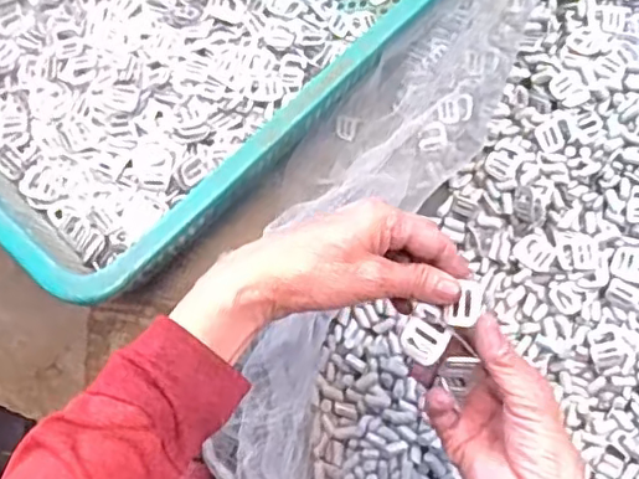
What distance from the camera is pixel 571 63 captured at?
62.3 cm

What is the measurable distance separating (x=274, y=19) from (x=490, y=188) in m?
0.26

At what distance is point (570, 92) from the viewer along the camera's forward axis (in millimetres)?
611

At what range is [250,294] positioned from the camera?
13.88 inches

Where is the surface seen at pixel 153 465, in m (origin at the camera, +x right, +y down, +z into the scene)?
(-0.076, 0.104, 0.332)

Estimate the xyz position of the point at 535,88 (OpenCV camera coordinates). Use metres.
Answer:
(0.195, -0.136, 0.629)

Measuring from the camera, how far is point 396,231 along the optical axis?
0.38 meters

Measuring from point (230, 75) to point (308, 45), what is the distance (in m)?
0.08

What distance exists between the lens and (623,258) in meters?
0.58

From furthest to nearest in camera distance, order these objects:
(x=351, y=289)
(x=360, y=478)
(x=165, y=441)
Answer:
(x=360, y=478) → (x=351, y=289) → (x=165, y=441)

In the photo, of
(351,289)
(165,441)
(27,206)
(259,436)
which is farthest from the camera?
(27,206)

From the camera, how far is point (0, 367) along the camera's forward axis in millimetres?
603

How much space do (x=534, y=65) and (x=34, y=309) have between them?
488 mm

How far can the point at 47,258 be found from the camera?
50.5 centimetres

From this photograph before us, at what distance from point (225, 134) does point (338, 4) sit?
7.55 inches

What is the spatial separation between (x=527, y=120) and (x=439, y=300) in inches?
11.72

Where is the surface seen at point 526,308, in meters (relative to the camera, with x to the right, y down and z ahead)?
(0.178, 0.059, 0.599)

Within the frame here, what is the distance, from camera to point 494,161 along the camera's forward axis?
619 millimetres

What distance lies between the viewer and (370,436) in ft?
1.87

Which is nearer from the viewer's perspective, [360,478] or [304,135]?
[360,478]

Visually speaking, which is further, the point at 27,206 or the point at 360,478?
the point at 27,206

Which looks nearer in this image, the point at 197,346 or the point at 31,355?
the point at 197,346

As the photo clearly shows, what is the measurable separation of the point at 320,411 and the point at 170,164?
24.0cm
